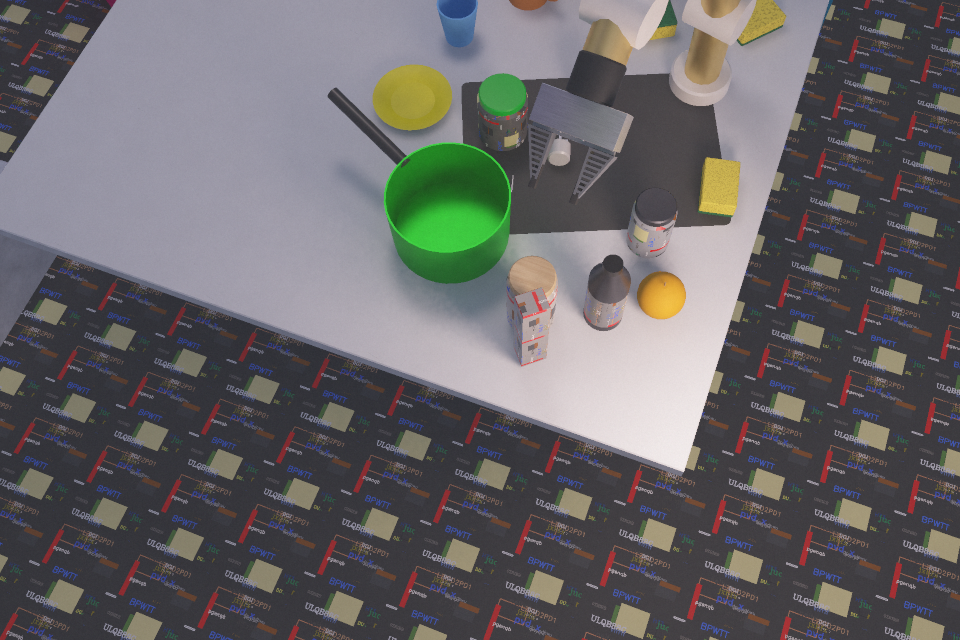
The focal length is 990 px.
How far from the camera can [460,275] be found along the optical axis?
1.584 metres

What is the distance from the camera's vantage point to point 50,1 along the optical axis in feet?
9.155

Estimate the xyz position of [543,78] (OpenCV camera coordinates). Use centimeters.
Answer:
(11.4, -43.4, 177.1)

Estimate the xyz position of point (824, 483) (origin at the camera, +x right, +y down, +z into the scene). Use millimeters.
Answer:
(759, 360, 2172)

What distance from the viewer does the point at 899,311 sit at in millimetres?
2333

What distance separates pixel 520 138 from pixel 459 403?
0.777 meters

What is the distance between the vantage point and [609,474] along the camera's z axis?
219.4cm

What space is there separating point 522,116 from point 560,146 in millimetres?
83

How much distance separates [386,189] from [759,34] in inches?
29.84

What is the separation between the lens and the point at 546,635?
205.9cm

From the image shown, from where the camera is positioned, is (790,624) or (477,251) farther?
(790,624)

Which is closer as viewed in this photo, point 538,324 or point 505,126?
point 538,324

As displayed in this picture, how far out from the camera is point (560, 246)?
1.632 meters

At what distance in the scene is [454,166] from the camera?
1640 mm

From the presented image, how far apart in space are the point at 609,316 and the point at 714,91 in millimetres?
481

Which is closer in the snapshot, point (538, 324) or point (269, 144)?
point (538, 324)

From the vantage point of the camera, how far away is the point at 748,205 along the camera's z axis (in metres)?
1.654

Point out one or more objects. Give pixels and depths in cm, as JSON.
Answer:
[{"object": "jar", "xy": [502, 112], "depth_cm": 160.7}, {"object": "pot", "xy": [442, 204], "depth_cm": 166.6}]
